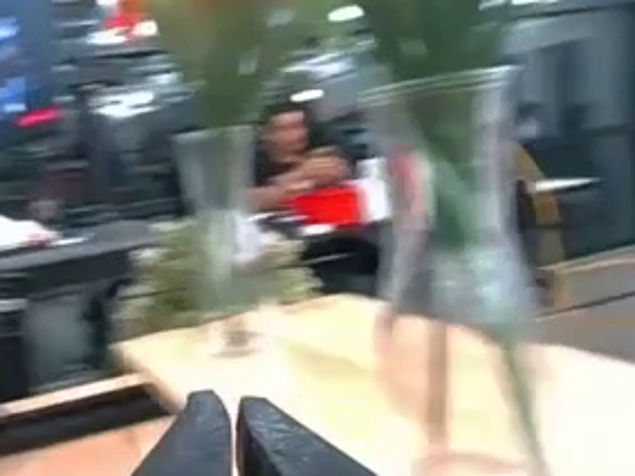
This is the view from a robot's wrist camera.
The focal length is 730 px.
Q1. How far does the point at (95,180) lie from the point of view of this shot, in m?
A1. 1.690 m.

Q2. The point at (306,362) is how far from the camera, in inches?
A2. The depth is 17.2 in.

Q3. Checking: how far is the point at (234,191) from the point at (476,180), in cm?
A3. Just about 24.6 cm.

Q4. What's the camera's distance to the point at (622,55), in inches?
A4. Its depth is about 197.4 in.

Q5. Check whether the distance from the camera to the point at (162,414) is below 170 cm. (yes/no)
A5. Yes.

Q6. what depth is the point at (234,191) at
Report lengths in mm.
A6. I'd estimate 465 mm.

